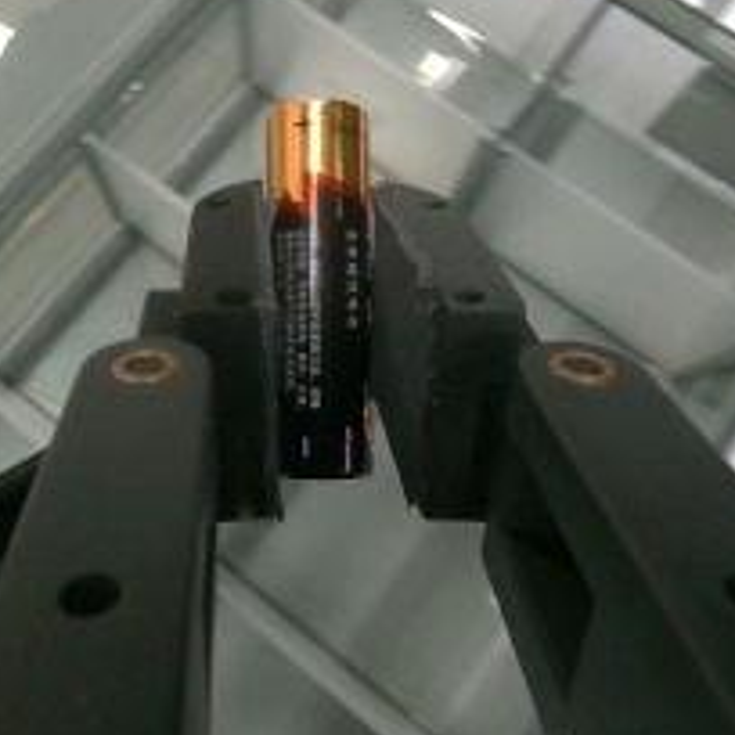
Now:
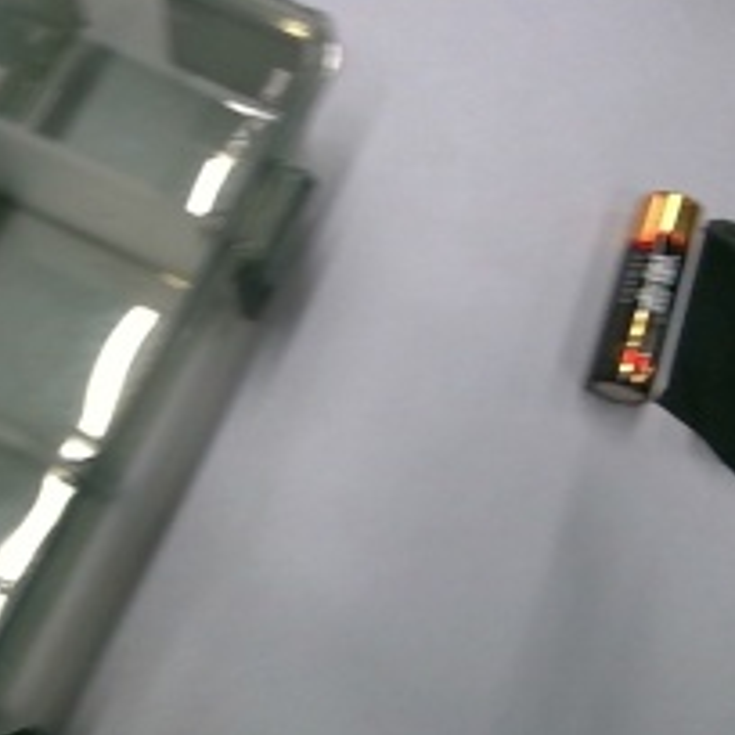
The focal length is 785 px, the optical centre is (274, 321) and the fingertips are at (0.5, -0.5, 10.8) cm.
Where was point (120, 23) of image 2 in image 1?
[611, 88]
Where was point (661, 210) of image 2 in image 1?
out of view
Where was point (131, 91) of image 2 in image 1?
[598, 153]
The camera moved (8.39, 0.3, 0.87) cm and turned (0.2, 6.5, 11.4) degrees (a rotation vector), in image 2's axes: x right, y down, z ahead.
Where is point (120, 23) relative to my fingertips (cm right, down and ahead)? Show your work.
Same point in image 1: (611, 88)
Lens distortion: small
Without the rotation = (611, 88) rotated by (-0.2, -6.5, -11.4) degrees = (461, 49)
Disparity in x = 461 - 120 = 341 px
Pixels from centre = 461 - 274 = 187 px
Depth = (focal length * move right - pixels from centre * move ahead) / disparity = (785 * 8.39 - 187 * 0.87) / 341 = (6586.15 - 162.69) / 341 = 6423.46 / 341 = 18.8 cm
Right of the camera = (x - centre x) * depth / focal length = (120 - 274) * 18.8 / 785 = -3.7 cm
Down from the camera = (y - centre y) * depth / focal length = (23 - 321) * 18.8 / 785 = -7.1 cm
Offset = (right, down, depth) - fingertips = (-3.7, -7.1, 18.8) - (0.5, -0.5, 10.8) = (-4.2, -6.6, 8.0) cm
Between the fingers? no
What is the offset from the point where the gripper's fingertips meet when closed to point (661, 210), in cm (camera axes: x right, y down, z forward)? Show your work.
Same point in image 1: out of view, so can't triangulate
Estimated depth ≈ 17.9 cm
Right of the camera = (x - centre x) * depth / focal length = (661 - 274) * 17.9 / 785 = 8.8 cm
Down from the camera = (y - centre y) * depth / focal length = (210 - 321) * 17.9 / 785 = -2.5 cm
Offset = (right, down, depth) - fingertips = (8.8, -2.5, 17.9) - (0.5, -0.5, 10.8) = (8.3, -2.0, 7.1) cm
Between the fingers? no
